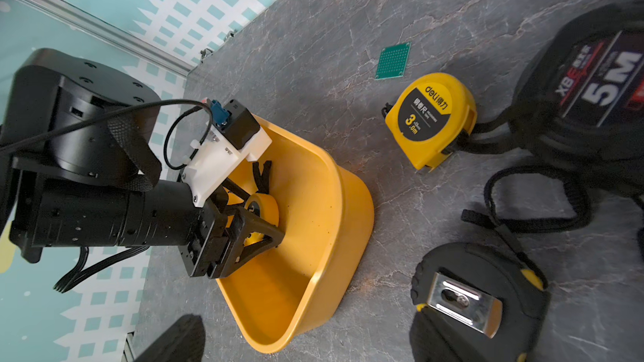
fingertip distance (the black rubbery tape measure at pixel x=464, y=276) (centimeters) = 10.1
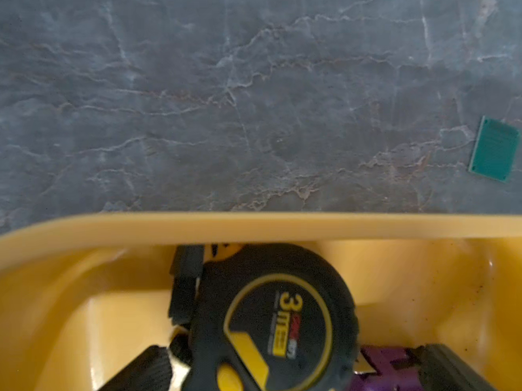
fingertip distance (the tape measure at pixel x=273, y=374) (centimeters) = 0.7
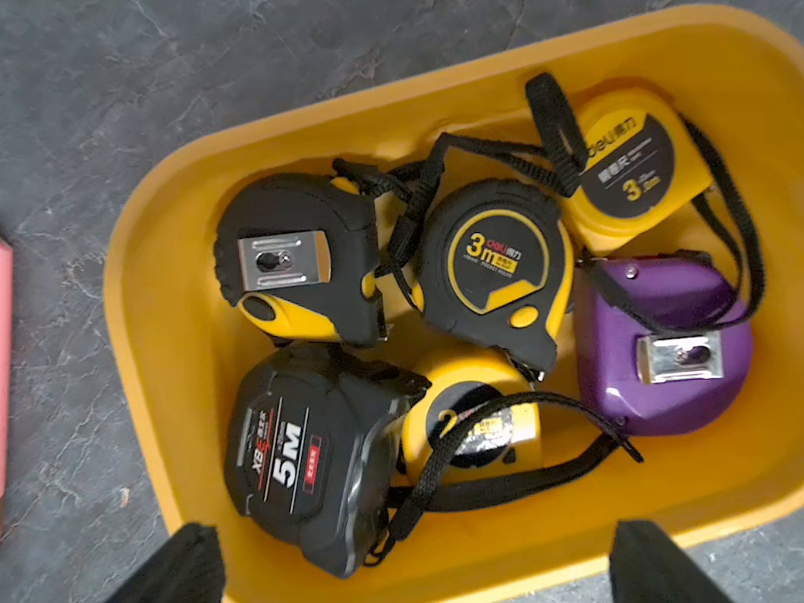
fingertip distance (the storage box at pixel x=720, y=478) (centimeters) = 16.1
